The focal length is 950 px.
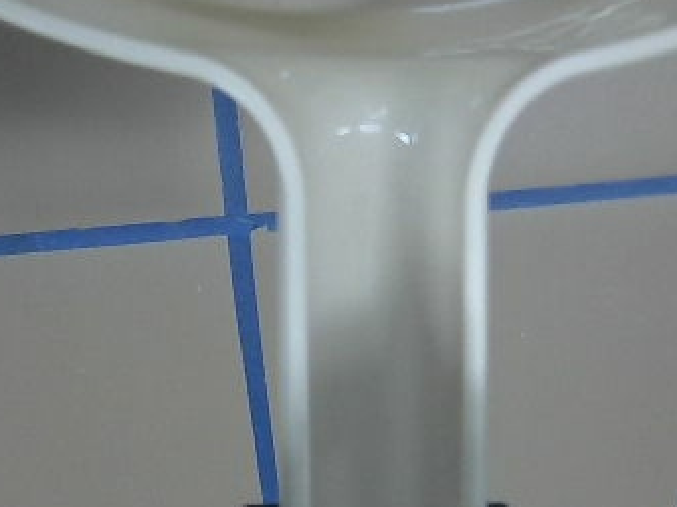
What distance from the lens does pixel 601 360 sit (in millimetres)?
482

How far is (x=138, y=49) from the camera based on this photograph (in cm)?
15.3

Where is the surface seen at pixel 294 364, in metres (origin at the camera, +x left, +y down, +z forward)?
(0.007, 0.017, 0.144)

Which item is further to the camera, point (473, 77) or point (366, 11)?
point (366, 11)

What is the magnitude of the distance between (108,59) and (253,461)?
21.8 cm

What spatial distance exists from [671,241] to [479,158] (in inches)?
13.34

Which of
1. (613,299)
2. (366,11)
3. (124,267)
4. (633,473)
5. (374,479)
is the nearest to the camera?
(374,479)

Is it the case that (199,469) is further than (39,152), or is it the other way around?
(199,469)

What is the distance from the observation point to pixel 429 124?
0.15 metres

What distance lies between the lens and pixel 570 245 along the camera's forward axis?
0.45 m

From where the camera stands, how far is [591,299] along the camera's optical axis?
0.46 meters

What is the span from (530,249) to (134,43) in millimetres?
319

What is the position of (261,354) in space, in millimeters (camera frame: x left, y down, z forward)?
(37, 49, 455)

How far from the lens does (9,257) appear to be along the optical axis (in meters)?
0.41

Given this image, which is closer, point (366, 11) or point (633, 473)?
point (366, 11)

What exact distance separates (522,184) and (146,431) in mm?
218

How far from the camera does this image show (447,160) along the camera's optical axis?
145 mm

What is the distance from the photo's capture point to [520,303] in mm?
460

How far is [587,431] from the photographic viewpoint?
19.79 inches

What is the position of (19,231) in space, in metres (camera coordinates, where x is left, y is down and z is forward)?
(0.139, -0.010, 0.408)

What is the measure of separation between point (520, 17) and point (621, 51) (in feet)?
0.12

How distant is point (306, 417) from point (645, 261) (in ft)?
1.15

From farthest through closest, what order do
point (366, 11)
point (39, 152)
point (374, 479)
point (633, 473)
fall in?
1. point (633, 473)
2. point (39, 152)
3. point (366, 11)
4. point (374, 479)
